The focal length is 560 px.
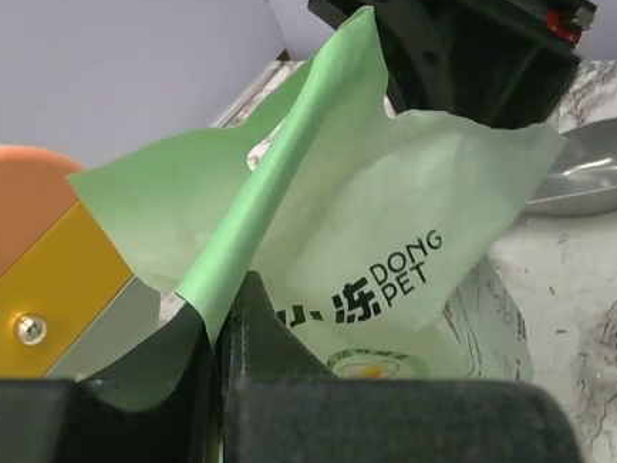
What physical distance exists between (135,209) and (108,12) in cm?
54.2

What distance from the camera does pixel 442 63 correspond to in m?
0.218

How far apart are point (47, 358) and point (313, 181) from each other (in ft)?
1.022

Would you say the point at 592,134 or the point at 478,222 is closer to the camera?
the point at 478,222

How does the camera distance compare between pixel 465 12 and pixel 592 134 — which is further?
pixel 592 134

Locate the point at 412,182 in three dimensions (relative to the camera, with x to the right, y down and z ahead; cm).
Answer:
(3.4, -1.6, 18.7)

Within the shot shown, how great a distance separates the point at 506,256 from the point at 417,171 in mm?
299

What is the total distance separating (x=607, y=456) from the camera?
340 mm

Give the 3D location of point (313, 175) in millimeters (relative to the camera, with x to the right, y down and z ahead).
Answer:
(1, -17, 168)

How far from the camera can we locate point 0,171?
0.344 metres

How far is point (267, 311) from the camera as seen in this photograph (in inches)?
4.37

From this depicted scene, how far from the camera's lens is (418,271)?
184mm

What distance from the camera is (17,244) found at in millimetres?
360

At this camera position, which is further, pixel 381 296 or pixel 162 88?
pixel 162 88

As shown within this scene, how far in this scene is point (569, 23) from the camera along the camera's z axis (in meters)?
0.226

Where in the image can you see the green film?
[266, 186]

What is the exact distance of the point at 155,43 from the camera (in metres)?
0.685

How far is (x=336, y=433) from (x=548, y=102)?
0.237 metres
